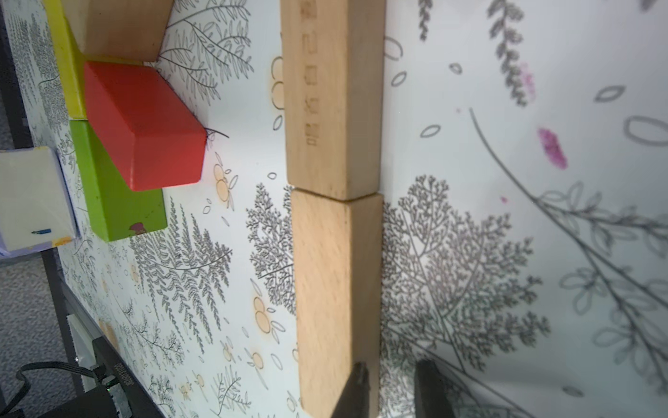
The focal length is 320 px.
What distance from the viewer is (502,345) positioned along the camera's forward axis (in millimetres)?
75

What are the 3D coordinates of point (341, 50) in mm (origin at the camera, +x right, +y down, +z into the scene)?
(2, -34, 74)

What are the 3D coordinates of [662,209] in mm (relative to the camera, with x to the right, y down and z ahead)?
(58, 0, 48)

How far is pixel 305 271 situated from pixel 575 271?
0.236 feet

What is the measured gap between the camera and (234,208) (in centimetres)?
15.5

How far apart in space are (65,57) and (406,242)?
19.7 centimetres

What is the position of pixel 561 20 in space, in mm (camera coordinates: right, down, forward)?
(43, -33, 53)

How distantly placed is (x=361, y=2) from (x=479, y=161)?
44 mm

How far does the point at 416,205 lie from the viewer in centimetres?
8.5

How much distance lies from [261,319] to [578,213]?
0.14 metres

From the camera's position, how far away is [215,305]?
0.633 ft

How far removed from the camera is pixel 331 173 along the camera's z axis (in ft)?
0.28

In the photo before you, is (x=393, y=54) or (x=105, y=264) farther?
(x=105, y=264)

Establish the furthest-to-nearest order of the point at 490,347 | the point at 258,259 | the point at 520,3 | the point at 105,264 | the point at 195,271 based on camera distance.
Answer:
the point at 105,264 → the point at 195,271 → the point at 258,259 → the point at 490,347 → the point at 520,3

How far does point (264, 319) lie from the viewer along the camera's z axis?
0.516 ft

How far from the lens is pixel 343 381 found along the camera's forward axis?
100mm

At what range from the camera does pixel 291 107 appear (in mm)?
90

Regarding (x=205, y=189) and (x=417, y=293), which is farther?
(x=205, y=189)

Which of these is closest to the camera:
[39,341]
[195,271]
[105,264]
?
[195,271]

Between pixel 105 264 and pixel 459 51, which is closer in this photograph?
pixel 459 51

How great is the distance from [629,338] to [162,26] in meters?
0.20

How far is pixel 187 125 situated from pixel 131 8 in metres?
0.05

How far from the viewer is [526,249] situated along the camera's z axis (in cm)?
6.6
